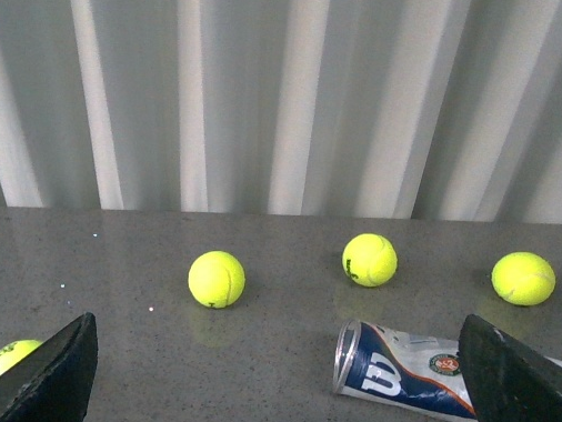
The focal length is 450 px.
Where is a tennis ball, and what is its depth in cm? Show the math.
Position in the image: (521, 277)
Edges: (523, 252), (523, 304)
Size in pixels = 304 − 252 = 52 px
Real size ≈ 6.5 cm
Depth = focal length × real size / size in pixels = 450 × 6.5 / 52 = 56.2 cm
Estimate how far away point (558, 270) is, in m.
0.64
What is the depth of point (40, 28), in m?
0.60
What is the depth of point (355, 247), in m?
0.57
